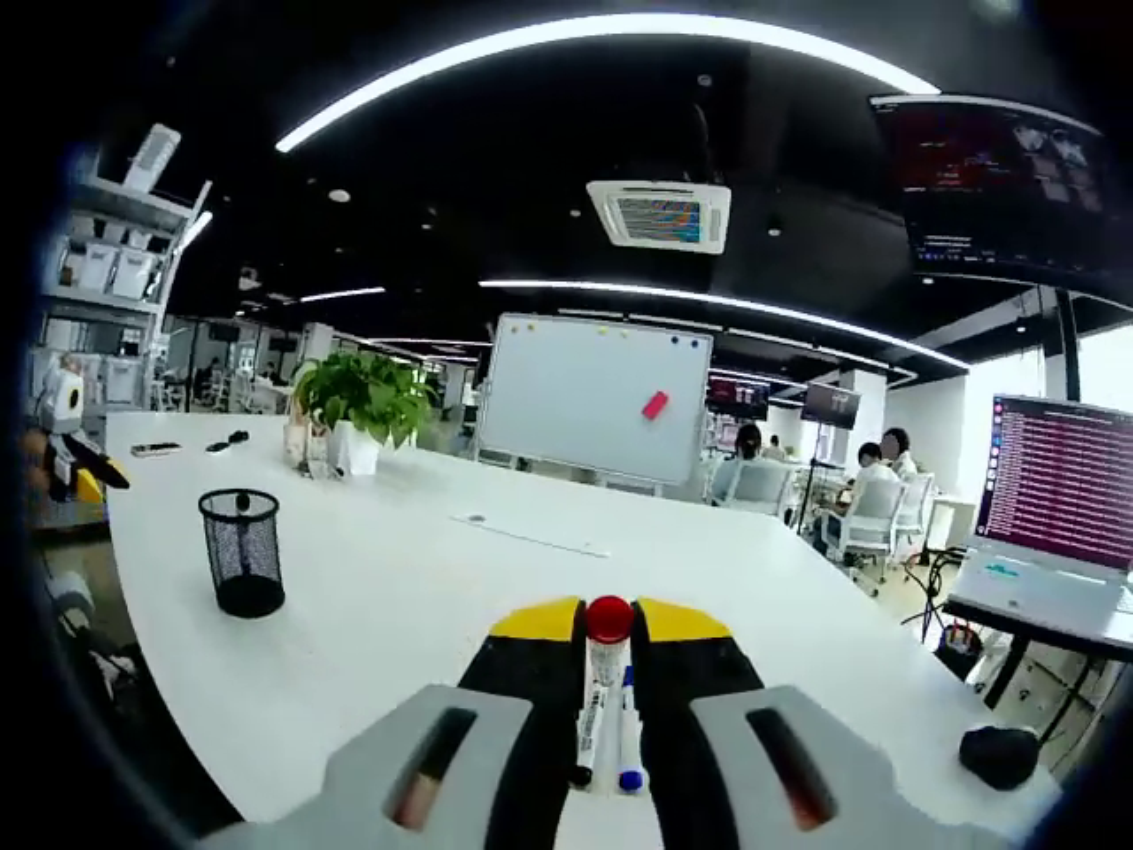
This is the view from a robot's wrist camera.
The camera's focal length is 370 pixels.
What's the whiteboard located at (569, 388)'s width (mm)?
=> 575
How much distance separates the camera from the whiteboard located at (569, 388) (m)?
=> 1.489
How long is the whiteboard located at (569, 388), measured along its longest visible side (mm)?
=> 895
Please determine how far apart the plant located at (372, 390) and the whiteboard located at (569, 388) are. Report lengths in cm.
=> 87.6
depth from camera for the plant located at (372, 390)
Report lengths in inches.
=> 27.8
